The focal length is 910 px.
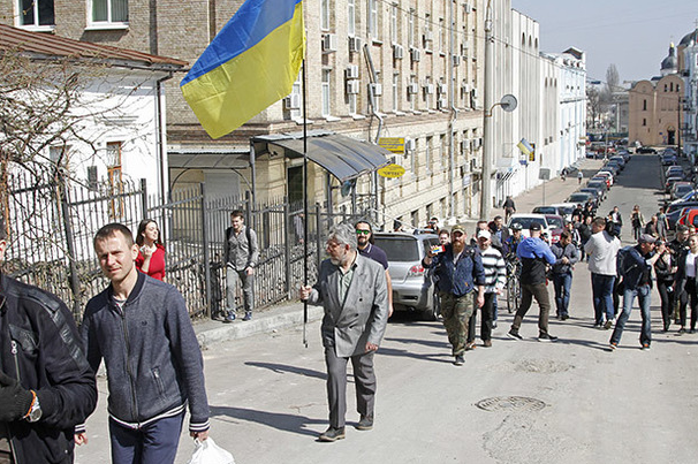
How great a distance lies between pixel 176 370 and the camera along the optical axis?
16.1 ft

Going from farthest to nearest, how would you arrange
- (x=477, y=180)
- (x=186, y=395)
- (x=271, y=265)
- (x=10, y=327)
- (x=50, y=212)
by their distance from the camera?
(x=477, y=180) → (x=271, y=265) → (x=50, y=212) → (x=186, y=395) → (x=10, y=327)

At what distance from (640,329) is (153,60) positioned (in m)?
10.6

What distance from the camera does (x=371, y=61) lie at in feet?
103

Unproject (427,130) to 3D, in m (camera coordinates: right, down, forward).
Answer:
(3.55, -4.55, 40.75)

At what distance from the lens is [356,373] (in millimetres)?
7938

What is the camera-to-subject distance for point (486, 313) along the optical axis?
12.9 meters

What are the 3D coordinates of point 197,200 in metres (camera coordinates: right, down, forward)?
(-2.25, -0.46, 13.52)

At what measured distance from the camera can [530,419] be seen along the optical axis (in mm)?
8599

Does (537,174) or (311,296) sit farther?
(537,174)

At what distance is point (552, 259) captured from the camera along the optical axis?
13.6m

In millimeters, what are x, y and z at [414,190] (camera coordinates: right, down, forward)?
(2802, -1784, 39035)

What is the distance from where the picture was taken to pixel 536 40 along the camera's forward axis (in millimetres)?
75349

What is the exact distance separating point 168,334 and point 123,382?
0.34 m

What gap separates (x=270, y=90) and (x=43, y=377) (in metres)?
7.93

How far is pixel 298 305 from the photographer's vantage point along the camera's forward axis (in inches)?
633

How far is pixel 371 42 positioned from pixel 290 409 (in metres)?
24.8

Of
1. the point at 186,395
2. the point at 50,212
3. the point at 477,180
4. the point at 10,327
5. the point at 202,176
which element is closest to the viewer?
the point at 10,327

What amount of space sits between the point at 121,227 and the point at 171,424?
1082 mm

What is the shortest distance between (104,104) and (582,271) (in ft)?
52.0

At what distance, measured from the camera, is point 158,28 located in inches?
954

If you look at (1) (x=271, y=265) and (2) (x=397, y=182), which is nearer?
(1) (x=271, y=265)

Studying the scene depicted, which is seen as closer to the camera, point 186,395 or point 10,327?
point 10,327
